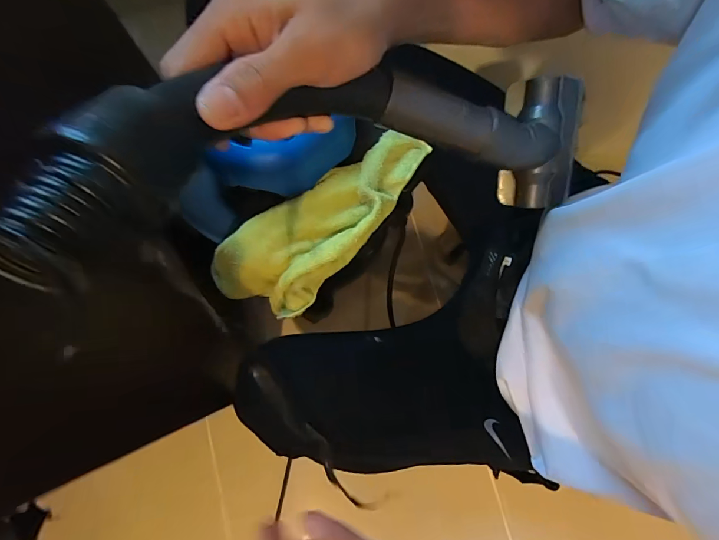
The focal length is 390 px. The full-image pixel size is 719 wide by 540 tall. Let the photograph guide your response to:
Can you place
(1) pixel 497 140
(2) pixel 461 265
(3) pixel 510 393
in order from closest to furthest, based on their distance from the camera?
(1) pixel 497 140 < (3) pixel 510 393 < (2) pixel 461 265

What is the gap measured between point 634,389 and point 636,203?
0.372ft

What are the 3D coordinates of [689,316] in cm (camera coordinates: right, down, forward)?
(16.9, 2.4, 20.0)

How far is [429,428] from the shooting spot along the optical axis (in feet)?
1.496

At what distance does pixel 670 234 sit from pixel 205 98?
0.816ft

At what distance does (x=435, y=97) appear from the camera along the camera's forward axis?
0.955 ft

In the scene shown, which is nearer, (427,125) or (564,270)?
(427,125)

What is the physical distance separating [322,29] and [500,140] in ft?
0.572

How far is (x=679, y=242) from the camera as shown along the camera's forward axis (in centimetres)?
20.7

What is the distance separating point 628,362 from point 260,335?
0.634m

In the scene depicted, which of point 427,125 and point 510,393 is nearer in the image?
point 427,125

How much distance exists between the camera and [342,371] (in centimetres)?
47.7

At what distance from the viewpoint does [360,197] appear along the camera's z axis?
1.456ft

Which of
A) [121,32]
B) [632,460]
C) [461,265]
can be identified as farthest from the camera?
[461,265]

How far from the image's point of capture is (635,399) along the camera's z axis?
0.787 ft

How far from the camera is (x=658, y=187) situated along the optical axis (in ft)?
0.716

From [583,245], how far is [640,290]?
67 mm

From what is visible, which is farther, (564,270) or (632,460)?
(564,270)

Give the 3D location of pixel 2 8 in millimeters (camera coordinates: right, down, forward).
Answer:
(-403, -295, 441)

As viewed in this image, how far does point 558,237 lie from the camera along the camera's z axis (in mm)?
336

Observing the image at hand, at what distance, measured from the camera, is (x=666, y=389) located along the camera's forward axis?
21.2 centimetres

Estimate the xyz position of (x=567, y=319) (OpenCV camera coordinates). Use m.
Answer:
(0.174, 0.042, 0.326)

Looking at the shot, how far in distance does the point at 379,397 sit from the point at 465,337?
127 millimetres
